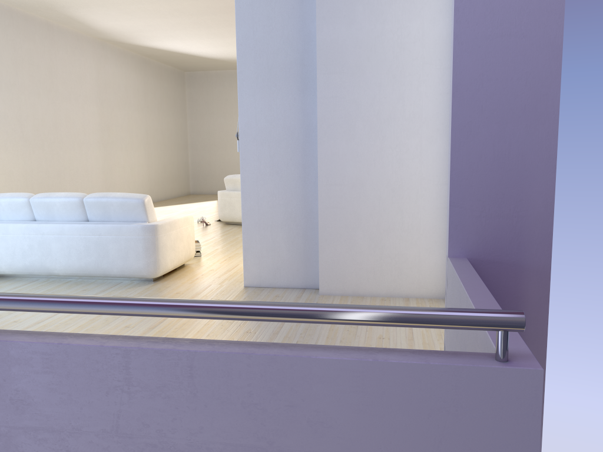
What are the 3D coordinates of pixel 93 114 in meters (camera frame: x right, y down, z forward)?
(-4.21, -2.27, 10.60)

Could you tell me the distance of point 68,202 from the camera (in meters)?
5.06

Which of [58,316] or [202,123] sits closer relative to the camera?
[58,316]

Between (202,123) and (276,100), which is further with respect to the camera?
(202,123)

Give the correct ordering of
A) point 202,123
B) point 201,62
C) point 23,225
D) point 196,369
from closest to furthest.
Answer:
point 196,369 < point 23,225 < point 201,62 < point 202,123

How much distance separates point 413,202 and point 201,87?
40.1 ft

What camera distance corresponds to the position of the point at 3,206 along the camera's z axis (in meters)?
5.19

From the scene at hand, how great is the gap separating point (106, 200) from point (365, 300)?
8.59 ft

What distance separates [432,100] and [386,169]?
65 cm

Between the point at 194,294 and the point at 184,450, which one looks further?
the point at 194,294

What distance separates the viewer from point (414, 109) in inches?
163

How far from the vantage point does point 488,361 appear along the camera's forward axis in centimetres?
111

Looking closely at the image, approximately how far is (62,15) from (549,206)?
9167 mm

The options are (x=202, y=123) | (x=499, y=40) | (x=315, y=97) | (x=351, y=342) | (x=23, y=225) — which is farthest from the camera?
(x=202, y=123)

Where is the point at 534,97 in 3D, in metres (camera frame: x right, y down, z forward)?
(0.91, -0.50, 2.04)

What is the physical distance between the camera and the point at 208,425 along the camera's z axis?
121cm

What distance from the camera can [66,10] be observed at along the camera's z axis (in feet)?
28.2

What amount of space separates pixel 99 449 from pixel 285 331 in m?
2.36

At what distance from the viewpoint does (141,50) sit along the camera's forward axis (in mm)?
12029

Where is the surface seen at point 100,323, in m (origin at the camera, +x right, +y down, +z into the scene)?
(-1.46, 0.71, 3.81)

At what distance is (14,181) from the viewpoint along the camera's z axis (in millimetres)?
8391

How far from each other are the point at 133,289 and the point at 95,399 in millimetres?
3652

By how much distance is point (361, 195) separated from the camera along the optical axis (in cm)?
430
